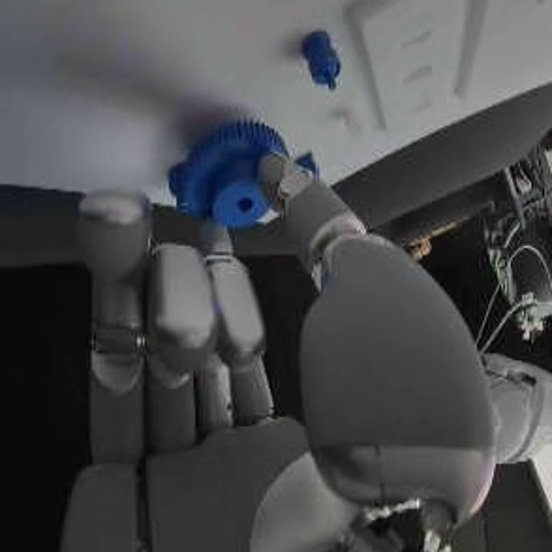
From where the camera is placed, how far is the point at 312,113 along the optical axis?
139mm

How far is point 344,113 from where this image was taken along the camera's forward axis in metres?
0.147

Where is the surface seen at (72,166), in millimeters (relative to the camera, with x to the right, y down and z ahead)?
(-107, -46, 103)

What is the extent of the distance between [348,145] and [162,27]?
0.155 m

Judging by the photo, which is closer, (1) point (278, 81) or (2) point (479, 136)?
(1) point (278, 81)

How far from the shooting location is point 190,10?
0.064 m

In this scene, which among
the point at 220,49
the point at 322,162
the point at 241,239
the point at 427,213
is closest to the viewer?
the point at 220,49

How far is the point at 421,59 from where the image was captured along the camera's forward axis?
0.104 m

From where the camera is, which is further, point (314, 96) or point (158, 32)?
point (314, 96)

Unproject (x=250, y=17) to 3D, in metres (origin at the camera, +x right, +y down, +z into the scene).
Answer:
(-0.009, -0.075, 0.074)

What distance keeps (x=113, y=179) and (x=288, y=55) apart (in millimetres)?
112

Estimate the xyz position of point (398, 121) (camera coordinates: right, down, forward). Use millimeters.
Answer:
(90, -91, 161)

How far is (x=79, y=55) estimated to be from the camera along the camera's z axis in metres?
0.059

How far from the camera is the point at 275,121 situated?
0.446 ft

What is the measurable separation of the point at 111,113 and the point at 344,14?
103 millimetres

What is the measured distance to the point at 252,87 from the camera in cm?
10.7

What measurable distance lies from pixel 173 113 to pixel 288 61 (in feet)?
0.185

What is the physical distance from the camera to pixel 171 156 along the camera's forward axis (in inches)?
5.28

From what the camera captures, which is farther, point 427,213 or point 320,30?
point 427,213

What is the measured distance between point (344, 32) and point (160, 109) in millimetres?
86

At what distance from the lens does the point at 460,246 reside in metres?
2.230

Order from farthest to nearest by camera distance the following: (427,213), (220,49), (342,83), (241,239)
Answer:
(427,213)
(241,239)
(342,83)
(220,49)

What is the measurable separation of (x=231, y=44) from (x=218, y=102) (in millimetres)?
30
